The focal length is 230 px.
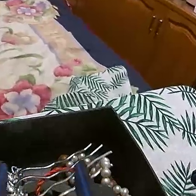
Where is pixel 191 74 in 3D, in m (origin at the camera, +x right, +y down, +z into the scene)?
(0.543, -0.136, 1.242)

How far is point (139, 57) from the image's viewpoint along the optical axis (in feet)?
5.028

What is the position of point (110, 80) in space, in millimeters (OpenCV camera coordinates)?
(46, -63, 818)

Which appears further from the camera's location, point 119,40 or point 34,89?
point 119,40

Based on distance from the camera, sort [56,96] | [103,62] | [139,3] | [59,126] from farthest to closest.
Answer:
[139,3] > [103,62] > [56,96] > [59,126]

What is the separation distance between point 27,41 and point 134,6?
2.813 feet

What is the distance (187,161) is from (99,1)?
165.4cm

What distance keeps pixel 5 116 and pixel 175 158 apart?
0.454 meters

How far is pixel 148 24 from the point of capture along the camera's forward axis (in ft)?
4.633

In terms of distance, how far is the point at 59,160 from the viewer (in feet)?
0.687

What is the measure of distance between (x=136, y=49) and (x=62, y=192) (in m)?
1.458

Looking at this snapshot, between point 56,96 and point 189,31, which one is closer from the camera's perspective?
point 56,96

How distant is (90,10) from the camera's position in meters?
1.824

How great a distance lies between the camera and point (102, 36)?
1794 millimetres

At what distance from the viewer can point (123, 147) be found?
20.6 cm

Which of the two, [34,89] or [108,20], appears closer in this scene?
[34,89]

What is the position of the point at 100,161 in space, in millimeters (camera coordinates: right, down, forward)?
(3, 54, 191)

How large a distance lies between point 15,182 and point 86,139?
0.262ft

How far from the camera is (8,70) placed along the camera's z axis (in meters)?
0.733

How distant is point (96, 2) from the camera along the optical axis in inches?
68.77

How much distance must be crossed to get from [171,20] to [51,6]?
70.7 centimetres

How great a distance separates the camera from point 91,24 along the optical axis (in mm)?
1863

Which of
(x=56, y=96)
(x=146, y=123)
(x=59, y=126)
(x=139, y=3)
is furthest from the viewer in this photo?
(x=139, y=3)
